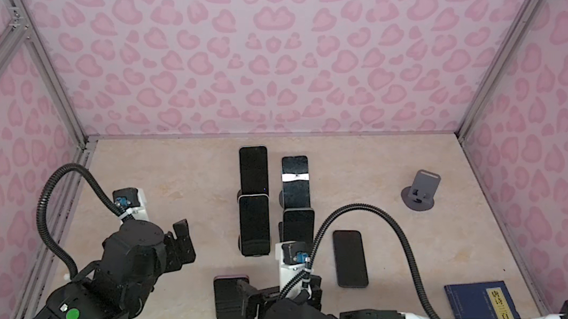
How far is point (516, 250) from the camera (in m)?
1.032
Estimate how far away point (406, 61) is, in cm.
107.5
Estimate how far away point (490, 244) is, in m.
1.004
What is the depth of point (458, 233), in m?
1.022
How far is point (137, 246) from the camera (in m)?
0.480
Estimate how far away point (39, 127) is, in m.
1.055
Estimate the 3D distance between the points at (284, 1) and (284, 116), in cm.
35.6
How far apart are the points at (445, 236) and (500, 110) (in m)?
0.398
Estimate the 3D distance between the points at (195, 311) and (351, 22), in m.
0.781
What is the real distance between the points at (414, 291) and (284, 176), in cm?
54.2
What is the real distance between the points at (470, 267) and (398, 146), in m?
0.404
